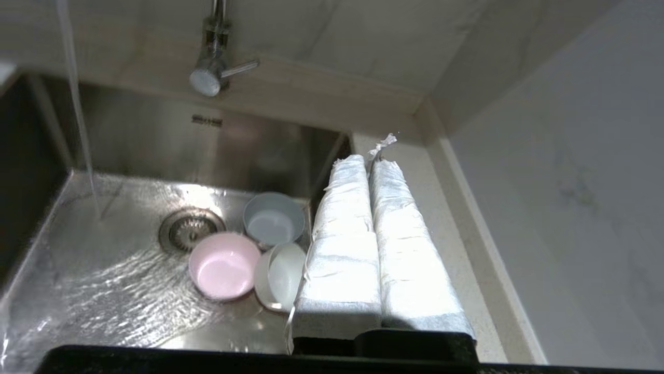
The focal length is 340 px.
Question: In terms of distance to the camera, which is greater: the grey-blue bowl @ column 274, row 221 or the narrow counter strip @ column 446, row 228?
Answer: The grey-blue bowl sits farther back.

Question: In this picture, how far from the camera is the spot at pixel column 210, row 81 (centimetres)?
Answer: 49.5 centimetres from the camera.

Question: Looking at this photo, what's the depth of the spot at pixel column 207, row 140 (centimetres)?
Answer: Around 61.0 centimetres.

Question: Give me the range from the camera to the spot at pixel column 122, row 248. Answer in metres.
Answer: The camera is 0.576 metres from the spot at pixel column 122, row 248.

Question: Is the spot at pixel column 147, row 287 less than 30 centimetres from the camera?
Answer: No

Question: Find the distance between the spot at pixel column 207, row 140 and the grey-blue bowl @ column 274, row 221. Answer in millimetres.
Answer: About 212 millimetres.

